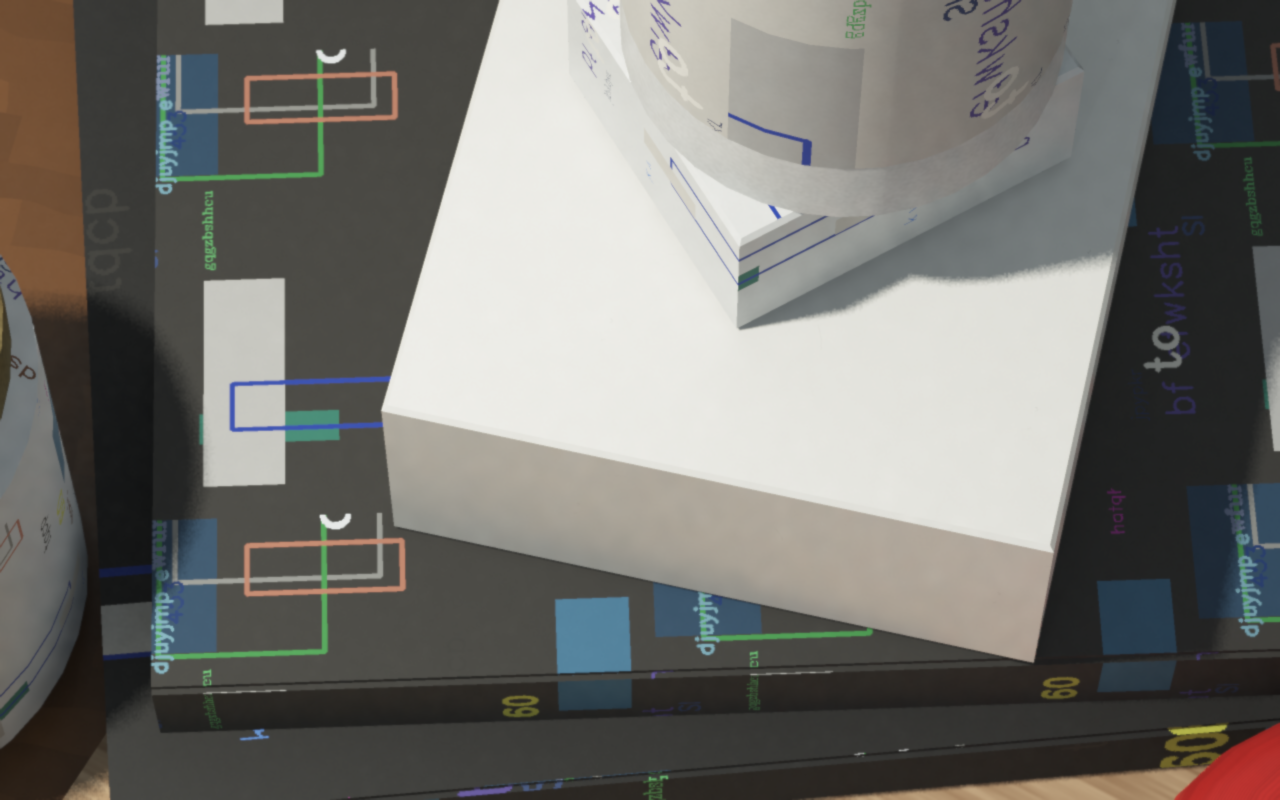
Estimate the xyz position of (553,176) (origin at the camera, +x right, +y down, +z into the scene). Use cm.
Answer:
(-1.4, -3.5, 76.4)

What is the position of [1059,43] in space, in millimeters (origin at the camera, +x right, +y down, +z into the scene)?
(63, -53, 723)

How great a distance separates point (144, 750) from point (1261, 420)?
191mm

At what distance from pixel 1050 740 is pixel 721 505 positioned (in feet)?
0.255

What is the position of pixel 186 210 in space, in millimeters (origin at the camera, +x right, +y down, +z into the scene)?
(-76, -32, 811)

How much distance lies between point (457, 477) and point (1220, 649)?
12.6 centimetres

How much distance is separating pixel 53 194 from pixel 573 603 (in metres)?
0.136

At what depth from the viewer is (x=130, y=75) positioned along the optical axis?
84.2cm

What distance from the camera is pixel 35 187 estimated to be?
0.851 metres

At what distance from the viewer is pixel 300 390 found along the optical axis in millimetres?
796

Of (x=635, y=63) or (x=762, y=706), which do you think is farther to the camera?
(x=762, y=706)

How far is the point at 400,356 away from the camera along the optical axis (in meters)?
0.750

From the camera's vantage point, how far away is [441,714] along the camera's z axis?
78.4 cm

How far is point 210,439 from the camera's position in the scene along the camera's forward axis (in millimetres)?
792

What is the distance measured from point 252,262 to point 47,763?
0.090 metres

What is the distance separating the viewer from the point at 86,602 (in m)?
0.816

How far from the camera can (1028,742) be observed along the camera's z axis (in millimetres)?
787

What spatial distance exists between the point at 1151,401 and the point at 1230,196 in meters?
0.041

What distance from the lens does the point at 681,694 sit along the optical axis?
780mm

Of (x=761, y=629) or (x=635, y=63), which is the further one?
(x=761, y=629)
